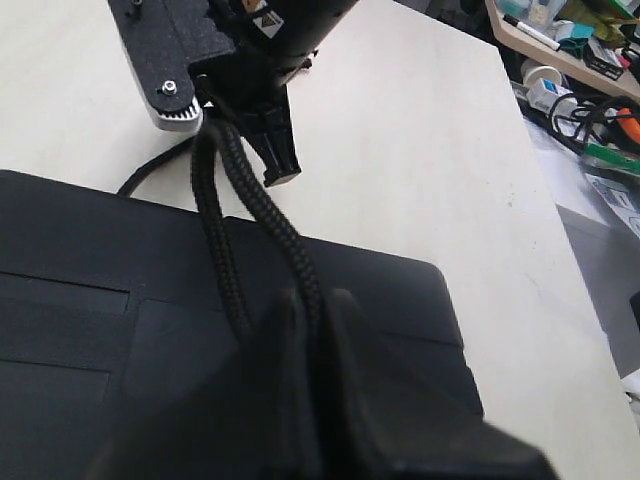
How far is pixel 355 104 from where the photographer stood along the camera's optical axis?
0.557 m

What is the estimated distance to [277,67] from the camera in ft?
0.829

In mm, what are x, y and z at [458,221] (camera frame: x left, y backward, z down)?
(-136, -477, 3)

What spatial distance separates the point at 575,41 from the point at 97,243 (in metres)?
1.248

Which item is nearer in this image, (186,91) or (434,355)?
(186,91)

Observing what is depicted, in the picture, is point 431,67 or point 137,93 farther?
point 431,67

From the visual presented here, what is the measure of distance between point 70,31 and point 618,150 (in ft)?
3.319

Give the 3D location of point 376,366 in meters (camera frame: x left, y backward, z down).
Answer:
(-0.009, -0.080, 0.024)

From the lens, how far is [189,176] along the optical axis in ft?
1.260

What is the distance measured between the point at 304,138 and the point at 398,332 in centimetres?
25.6

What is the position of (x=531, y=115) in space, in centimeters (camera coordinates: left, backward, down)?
(-45.8, -106.6, -22.0)

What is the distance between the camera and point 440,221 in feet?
1.529

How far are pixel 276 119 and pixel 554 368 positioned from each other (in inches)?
11.51

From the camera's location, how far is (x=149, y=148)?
0.389 metres

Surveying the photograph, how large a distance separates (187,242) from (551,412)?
0.287m

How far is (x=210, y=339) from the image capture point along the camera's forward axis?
0.226 metres

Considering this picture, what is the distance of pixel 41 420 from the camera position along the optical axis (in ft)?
0.590

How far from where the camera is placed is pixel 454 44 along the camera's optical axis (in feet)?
2.656

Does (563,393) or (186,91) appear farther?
(563,393)

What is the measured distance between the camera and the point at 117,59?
45.1 cm

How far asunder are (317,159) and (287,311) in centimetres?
36.9

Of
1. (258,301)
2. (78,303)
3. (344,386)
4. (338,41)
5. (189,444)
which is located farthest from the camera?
(338,41)

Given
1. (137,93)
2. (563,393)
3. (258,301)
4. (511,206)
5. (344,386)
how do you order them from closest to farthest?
(344,386), (258,301), (563,393), (137,93), (511,206)
